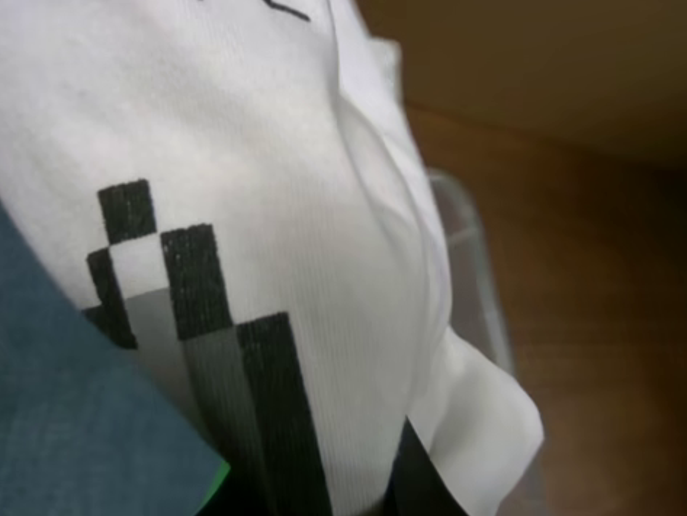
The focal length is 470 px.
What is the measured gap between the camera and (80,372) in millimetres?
166

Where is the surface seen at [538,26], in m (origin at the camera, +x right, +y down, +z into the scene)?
(0.154, -0.183, 0.373)

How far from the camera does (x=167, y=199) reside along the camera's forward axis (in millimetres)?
62

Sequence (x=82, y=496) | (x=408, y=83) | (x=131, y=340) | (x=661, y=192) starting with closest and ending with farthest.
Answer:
(x=131, y=340) → (x=82, y=496) → (x=408, y=83) → (x=661, y=192)

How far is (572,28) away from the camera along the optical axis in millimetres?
381

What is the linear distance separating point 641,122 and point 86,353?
62.4 centimetres

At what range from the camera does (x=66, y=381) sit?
0.163m

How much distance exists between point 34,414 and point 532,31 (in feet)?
1.352

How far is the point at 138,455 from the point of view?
0.172 metres

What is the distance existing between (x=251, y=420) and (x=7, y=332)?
5.29 inches

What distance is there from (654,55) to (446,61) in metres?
0.199

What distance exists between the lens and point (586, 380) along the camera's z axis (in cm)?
45.8

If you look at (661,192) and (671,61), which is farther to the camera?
(661,192)

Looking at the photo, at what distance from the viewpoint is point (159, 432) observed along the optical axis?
0.177m

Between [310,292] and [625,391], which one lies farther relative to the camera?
[625,391]

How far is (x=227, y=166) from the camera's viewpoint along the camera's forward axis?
0.210 ft

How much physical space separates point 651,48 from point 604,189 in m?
0.215

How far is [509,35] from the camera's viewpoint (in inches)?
14.95

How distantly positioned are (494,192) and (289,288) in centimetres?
45.3

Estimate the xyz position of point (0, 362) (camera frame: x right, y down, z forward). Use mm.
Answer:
(-113, 34, 152)

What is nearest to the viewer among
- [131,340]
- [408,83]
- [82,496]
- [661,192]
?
[131,340]

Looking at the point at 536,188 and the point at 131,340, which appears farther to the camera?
the point at 536,188

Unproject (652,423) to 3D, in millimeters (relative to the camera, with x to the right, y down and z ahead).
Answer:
(323, 173, 491)
